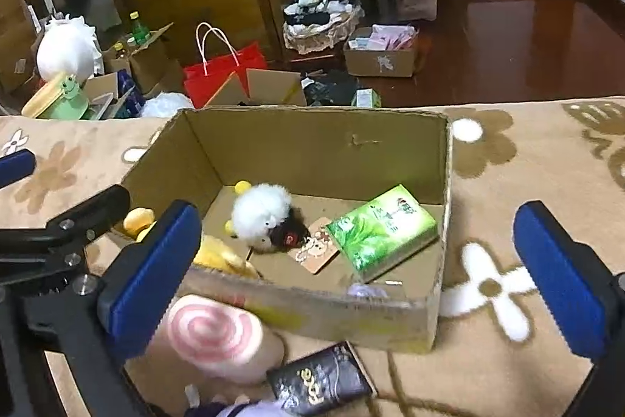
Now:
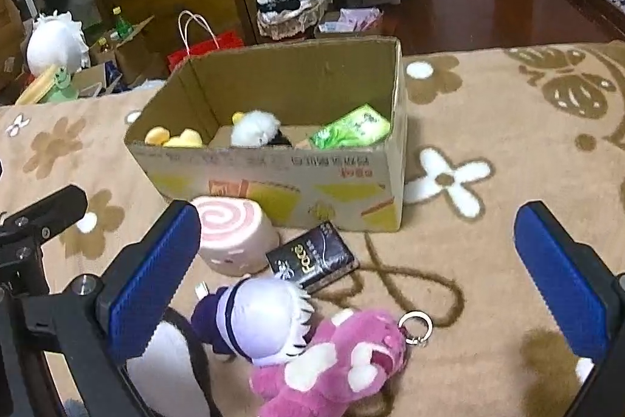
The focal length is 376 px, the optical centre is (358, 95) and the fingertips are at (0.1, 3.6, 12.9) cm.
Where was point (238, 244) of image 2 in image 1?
[232, 368]
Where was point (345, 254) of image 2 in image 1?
[361, 385]
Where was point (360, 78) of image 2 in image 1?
[395, 155]
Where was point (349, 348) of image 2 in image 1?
out of view
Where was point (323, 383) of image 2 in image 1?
out of view
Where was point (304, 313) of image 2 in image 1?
out of view
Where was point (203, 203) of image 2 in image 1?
[191, 305]
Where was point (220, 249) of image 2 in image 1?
[210, 369]
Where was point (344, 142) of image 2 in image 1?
[370, 242]
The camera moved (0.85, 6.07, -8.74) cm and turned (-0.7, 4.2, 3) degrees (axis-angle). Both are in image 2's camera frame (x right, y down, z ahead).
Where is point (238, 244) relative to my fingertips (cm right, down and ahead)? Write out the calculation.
Match in image 1: (232, 368)
Lens distortion: too large to triangulate
Depth by eye ≈ 26.8 cm
Right of the camera ≈ -9.4 cm
Down from the camera ≈ 11.6 cm
From the fingertips = (right, down, depth) - fingertips = (-9.4, 11.6, 26.8) - (0.1, 3.6, 12.9) = (-9.5, 8.0, 13.9) cm
Between the fingers? no
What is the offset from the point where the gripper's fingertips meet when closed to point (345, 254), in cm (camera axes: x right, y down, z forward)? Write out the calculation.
Match in image 1: (361, 385)
Lens distortion: too large to triangulate
Depth by eye ≈ 27.8 cm
Right of the camera ≈ -1.0 cm
Down from the camera ≈ 12.5 cm
From the fingertips = (right, down, depth) - fingertips = (-1.0, 12.5, 27.8) - (0.1, 3.6, 12.9) = (-1.1, 8.9, 14.9) cm
Between the fingers? no
